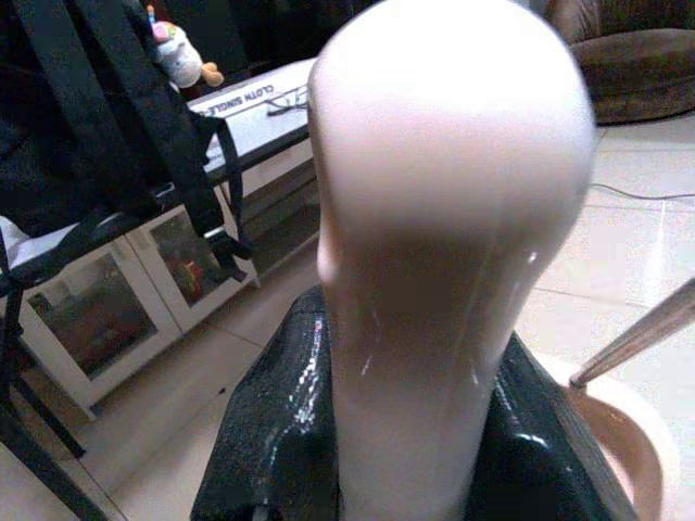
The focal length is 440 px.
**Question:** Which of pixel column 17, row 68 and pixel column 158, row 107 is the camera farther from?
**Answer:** Pixel column 158, row 107.

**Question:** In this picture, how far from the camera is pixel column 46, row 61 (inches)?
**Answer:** 17.5 in.

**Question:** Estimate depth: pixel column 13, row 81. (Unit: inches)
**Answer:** 18.2 in.

